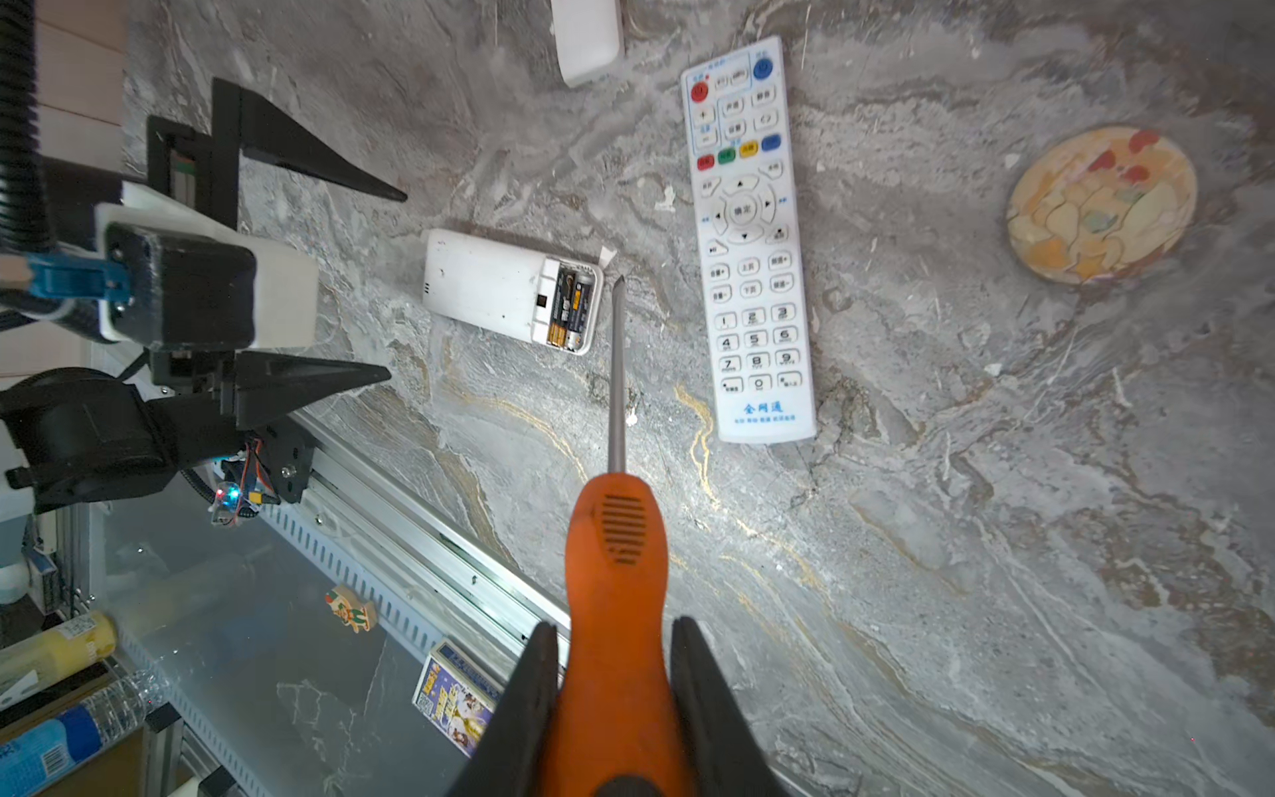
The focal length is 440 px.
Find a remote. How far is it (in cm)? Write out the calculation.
Pixel: (732, 89)
Opposite edges: (699, 246), (798, 237)
Size in the image = √((798 − 699)² + (246 − 237)²) = 99 px
Physical size ≈ 4.8 cm
Depth = focal length × physical size / size in the image = 440 × 4.8 / 99 = 21.3 cm
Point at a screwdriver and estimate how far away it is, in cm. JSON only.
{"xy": [613, 740], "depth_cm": 6.5}
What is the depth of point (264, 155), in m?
0.199
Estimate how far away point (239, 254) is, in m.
0.139
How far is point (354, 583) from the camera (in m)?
0.411
